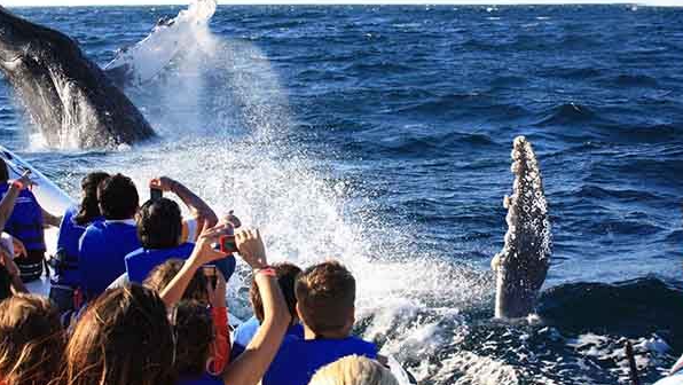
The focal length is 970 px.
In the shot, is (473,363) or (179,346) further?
(473,363)

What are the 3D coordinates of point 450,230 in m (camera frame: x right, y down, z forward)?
(1.32, 0.46, 11.71)

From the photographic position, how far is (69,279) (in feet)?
18.3

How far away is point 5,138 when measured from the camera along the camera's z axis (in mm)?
18050

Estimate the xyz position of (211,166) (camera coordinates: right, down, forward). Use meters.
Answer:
(-1.99, -0.39, 14.80)

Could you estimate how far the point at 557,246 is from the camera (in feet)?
36.5

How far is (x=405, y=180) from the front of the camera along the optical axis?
1473 cm

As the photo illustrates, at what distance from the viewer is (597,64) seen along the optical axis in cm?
3187

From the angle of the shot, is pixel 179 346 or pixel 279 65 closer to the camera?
pixel 179 346

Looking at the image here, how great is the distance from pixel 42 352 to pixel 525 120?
60.9 ft

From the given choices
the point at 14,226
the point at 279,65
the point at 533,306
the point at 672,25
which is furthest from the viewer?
the point at 672,25

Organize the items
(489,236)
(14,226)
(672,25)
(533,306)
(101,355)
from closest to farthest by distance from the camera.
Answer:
(101,355) < (14,226) < (533,306) < (489,236) < (672,25)

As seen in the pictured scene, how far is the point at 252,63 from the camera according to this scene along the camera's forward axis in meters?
31.4

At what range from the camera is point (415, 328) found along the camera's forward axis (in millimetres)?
7936

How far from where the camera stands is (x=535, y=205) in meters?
8.18

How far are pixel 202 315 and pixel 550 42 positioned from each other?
4051 cm

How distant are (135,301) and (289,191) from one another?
412 inches

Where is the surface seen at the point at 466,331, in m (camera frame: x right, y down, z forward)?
(1.01, 1.12, 7.82)

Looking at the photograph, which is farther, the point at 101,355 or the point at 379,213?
the point at 379,213

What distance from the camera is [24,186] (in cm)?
608

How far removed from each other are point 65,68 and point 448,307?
33.5ft

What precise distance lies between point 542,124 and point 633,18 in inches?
2274

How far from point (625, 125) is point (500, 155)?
403 centimetres
